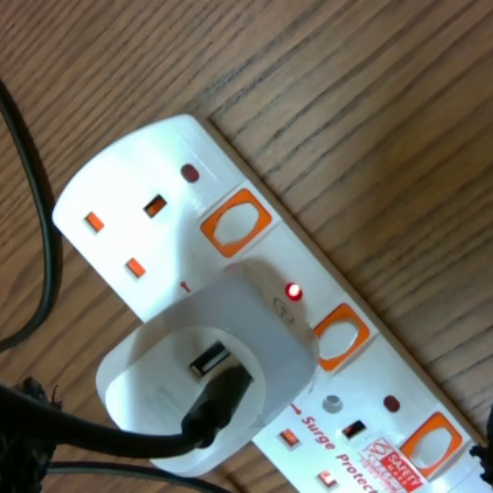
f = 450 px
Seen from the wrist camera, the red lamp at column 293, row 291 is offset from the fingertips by 0.6 centimeters right.
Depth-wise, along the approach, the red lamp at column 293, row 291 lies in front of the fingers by 6.5 centimeters.
